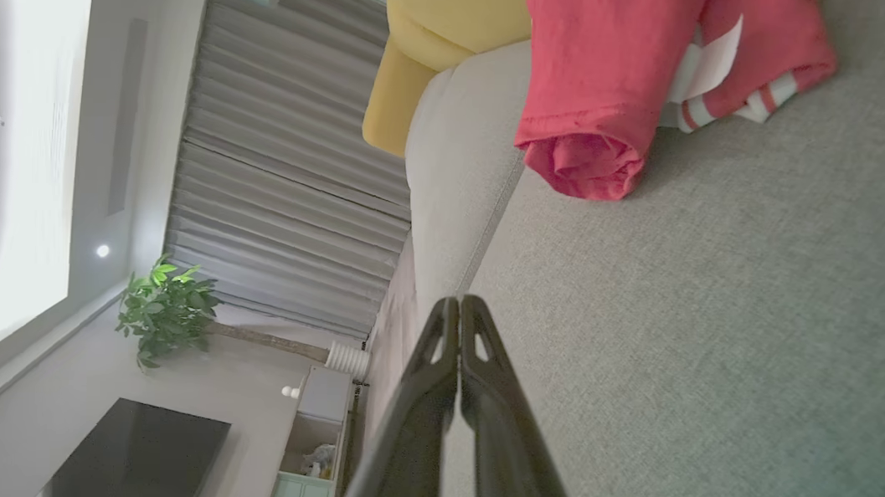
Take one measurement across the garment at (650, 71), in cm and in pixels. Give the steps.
Real size ≈ 13.4 cm
Endpoints: (532, 71), (833, 71)
Size in the image = 833 - 532 = 301 px
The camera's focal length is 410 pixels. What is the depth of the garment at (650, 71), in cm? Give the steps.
Distance = focal length × real size / size in the image = 410 × 13.4 / 301 = 18.3 cm
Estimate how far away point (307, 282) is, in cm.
398.3
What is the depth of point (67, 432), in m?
2.327
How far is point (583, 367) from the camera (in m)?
0.205
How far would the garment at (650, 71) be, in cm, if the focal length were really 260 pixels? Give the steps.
Distance = focal length × real size / size in the image = 260 × 13.4 / 301 = 11.6 cm
